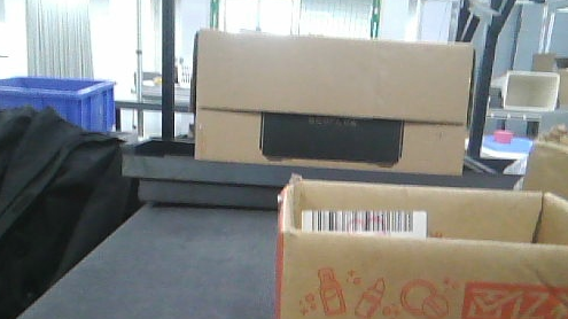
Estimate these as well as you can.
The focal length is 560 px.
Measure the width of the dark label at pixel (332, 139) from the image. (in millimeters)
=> About 74 millimeters, judging by the image.
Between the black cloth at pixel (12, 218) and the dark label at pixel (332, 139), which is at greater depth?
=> The black cloth sits farther back.
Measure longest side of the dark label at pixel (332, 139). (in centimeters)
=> Probably 23.4 centimeters.
